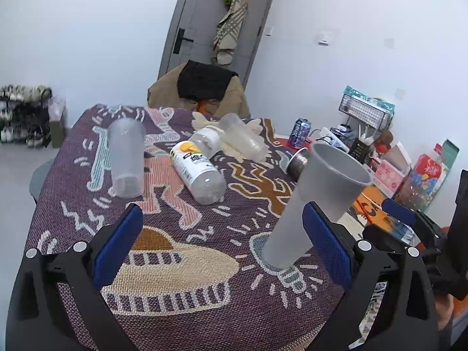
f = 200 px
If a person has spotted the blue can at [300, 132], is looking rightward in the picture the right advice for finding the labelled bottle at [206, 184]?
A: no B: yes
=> A
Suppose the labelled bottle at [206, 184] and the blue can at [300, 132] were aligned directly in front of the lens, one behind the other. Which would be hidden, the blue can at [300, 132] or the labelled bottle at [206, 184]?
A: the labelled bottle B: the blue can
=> B
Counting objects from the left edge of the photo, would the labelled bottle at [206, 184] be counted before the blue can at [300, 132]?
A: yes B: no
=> A
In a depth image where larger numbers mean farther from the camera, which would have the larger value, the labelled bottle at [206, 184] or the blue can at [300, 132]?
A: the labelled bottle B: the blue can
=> B
